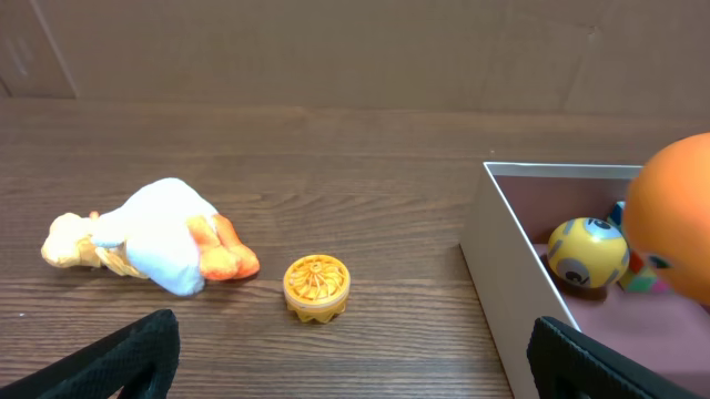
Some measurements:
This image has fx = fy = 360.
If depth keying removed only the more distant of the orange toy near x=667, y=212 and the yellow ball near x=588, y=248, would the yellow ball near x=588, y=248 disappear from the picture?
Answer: Yes
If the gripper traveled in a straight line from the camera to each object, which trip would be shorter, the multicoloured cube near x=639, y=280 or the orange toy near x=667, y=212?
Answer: The orange toy
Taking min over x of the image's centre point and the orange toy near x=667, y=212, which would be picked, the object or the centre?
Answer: The centre
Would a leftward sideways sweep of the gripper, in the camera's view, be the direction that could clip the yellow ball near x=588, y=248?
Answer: No
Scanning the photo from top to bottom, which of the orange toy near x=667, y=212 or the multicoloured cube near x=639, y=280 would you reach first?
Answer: The orange toy
